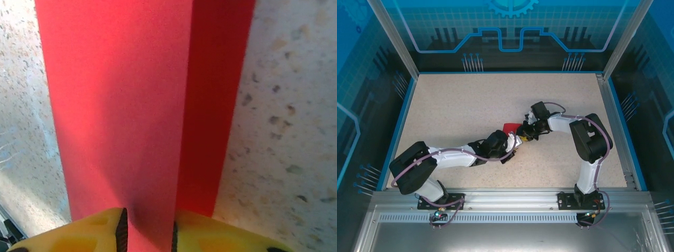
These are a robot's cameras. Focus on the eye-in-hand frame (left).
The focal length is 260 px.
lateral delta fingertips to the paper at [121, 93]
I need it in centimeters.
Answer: left by 0.7 cm
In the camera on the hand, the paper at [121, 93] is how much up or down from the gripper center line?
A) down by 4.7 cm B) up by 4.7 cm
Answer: B
